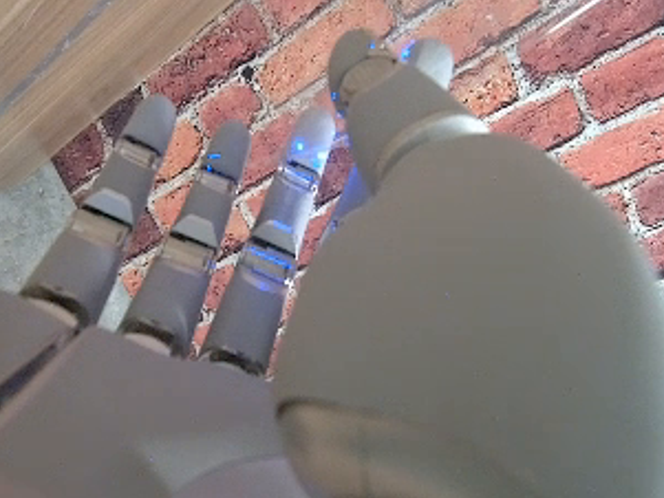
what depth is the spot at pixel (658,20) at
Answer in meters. around 0.560 m
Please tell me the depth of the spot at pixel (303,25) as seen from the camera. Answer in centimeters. around 60.7 cm
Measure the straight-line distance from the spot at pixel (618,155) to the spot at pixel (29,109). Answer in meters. around 0.660 m
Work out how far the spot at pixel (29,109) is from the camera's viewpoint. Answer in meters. around 0.481 m
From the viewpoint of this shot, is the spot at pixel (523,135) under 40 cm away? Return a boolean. false
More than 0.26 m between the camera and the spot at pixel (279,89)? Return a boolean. true
